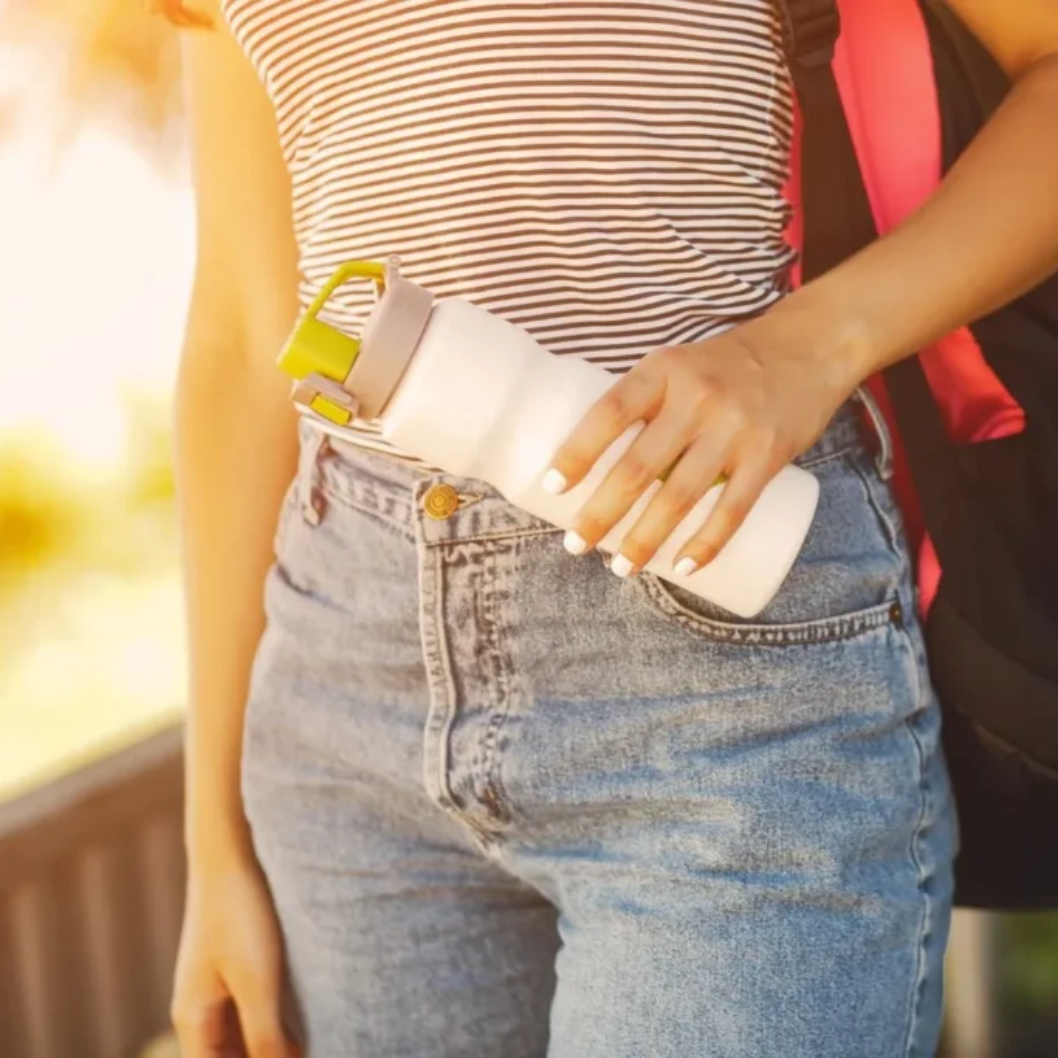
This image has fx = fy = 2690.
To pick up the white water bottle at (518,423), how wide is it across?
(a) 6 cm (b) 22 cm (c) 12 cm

a

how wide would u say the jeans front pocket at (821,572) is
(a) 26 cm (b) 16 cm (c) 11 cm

c

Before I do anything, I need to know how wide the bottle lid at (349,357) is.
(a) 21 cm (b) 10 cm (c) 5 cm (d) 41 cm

c

